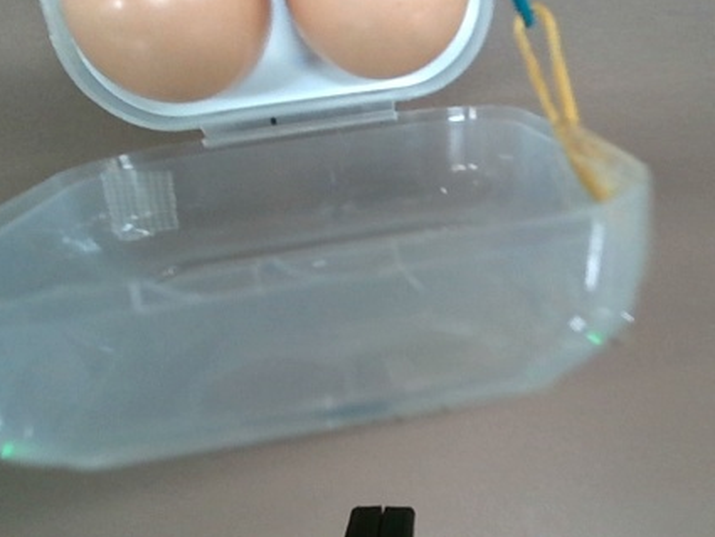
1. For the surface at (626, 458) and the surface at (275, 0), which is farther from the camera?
The surface at (626, 458)
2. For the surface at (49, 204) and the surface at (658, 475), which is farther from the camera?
The surface at (658, 475)
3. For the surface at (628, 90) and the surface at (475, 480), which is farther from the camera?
The surface at (475, 480)
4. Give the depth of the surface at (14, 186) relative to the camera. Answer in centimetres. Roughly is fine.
21 cm
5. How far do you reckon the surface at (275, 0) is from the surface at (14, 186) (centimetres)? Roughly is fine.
11 cm
